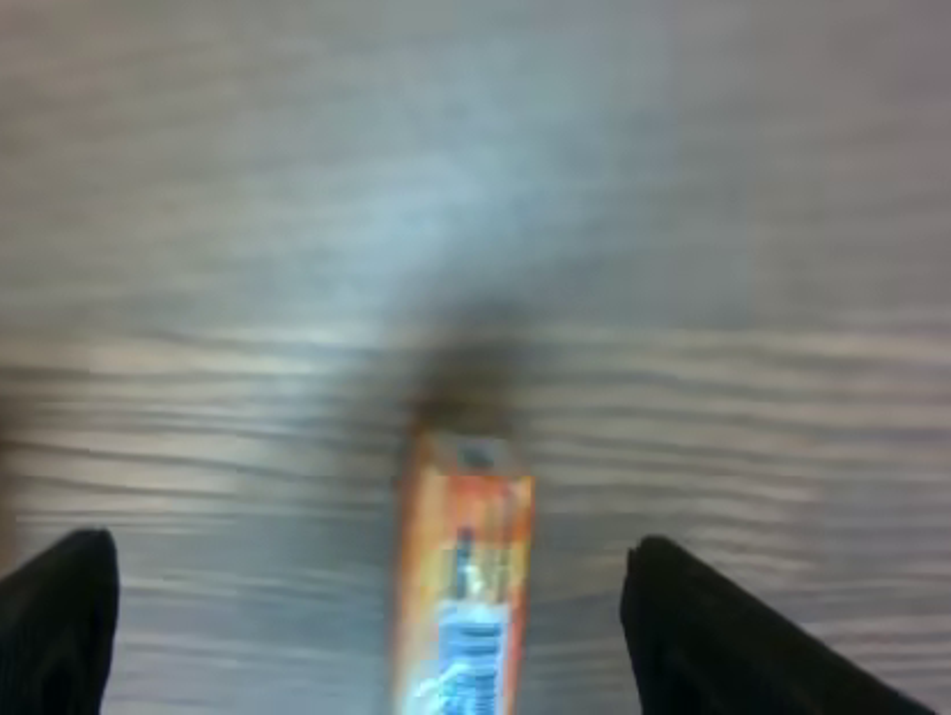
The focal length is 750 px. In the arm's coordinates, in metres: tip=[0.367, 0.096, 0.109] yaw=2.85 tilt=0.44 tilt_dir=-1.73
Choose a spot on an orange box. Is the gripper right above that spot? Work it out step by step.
Orange box: at (467, 483)
Where the gripper would land: (403, 427)
Offset right in the picture ≈ 0.015 m
Offset up in the picture ≈ -0.003 m
Picture right, in the arm's axes = (cos(yaw), sin(yaw)) = (cos(2.85), sin(2.85)) = (-0.958, 0.287)
Picture up, in the arm's axes = (-sin(yaw), cos(yaw)) = (-0.287, -0.958)
Move = offset right × picture right + offset up × picture up = 0.015 × (-0.958, 0.287) + (-0.003) × (-0.287, -0.958) = (-0.014, 0.007) m
Goal = tip + move = (0.367, 0.096) + (-0.014, 0.007) = (0.353, 0.103) m
Length of the move = √((-0.014)² + 0.007²) = 0.016 m
Lined up (within 0.02 m)? 0.016 < 0.02, so yes
